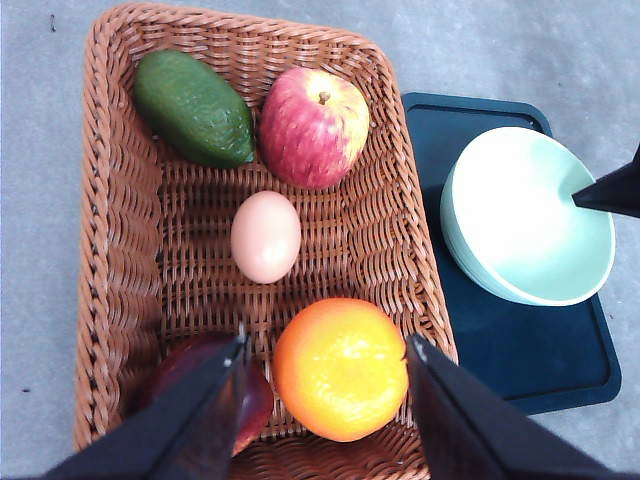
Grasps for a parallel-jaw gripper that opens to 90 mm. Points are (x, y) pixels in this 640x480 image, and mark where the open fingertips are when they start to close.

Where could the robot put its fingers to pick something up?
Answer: [[211, 240], [307, 249]]

